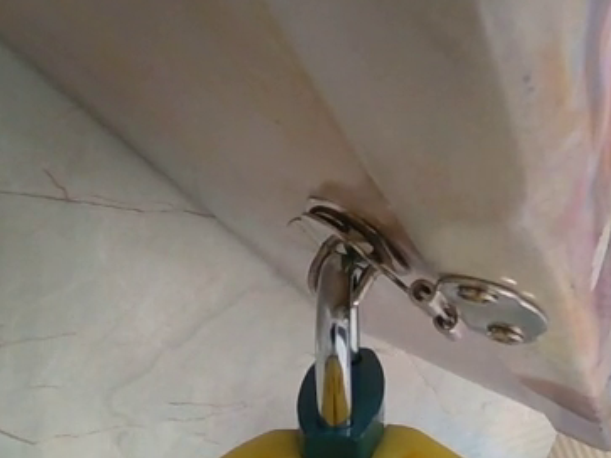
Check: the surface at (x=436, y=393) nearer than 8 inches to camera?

nope

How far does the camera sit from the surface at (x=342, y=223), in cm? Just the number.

8.6

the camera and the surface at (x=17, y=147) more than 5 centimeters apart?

yep

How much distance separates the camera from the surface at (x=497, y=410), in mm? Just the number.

400

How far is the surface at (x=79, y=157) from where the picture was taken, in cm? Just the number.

12.2

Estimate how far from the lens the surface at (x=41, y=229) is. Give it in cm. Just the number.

12.1

